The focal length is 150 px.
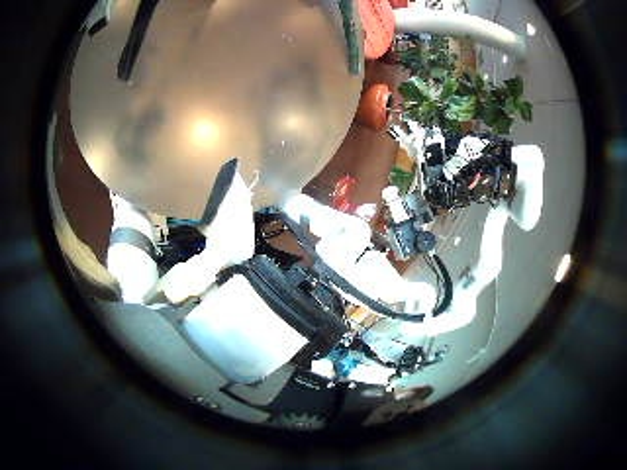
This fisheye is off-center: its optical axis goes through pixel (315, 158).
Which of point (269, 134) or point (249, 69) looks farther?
point (269, 134)

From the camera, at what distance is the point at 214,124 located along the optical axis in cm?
22.9

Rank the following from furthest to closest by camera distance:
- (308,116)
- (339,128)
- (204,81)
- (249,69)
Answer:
(339,128), (308,116), (249,69), (204,81)

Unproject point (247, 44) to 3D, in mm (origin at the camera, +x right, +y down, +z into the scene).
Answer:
(-131, -221, 222)

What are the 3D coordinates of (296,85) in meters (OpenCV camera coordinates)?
(-0.048, -0.183, 0.343)

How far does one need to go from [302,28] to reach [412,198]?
17.93 inches

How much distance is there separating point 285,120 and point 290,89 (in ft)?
0.255

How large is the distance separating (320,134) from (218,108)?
30.4 cm

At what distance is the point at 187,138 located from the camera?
0.197m

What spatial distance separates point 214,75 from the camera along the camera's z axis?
0.201 m

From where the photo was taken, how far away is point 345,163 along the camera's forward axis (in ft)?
7.613

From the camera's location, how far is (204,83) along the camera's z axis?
0.633 feet

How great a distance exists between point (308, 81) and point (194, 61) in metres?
0.273

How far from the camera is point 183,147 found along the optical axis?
0.195 m

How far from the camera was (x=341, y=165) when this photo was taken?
224.6cm

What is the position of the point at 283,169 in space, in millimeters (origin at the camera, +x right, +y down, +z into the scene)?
(-87, 28, 387)

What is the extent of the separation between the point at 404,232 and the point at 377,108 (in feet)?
5.735

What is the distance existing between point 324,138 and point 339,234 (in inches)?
11.67

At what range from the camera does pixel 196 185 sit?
8.93 inches

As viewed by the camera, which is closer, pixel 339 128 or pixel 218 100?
pixel 218 100

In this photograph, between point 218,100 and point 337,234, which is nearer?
point 218,100

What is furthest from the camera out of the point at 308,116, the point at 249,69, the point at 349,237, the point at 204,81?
the point at 308,116

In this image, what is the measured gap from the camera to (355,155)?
2.510m
